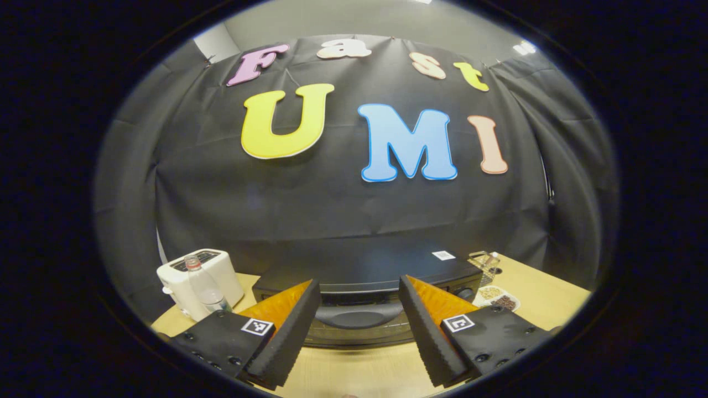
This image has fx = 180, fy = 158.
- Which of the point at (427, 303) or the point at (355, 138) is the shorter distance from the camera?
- The point at (427, 303)
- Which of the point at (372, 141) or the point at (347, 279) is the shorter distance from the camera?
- The point at (347, 279)
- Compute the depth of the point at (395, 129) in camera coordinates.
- 56.9 cm
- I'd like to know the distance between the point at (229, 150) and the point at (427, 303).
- 72.6 cm
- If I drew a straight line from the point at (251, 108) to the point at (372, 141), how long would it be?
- 51.0 cm
